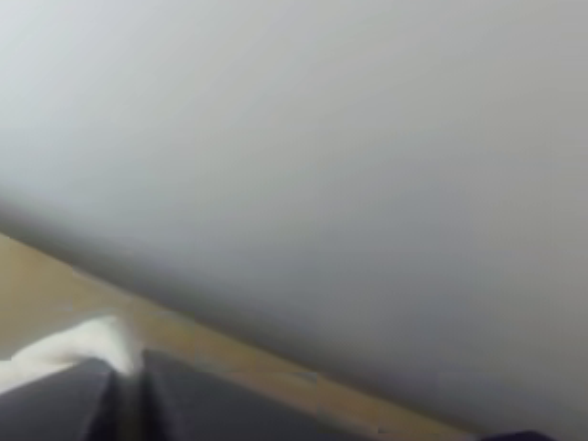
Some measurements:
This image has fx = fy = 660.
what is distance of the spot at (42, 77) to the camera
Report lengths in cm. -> Approx. 62.0 cm.
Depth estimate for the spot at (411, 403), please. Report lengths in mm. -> Approx. 701 mm.
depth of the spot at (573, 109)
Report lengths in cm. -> Approx. 49.8 cm.
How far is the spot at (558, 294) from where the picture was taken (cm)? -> Approx. 58.5 cm.
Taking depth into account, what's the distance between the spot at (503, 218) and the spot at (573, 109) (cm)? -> Approx. 11.7 cm.
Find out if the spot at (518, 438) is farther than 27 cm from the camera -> Yep.
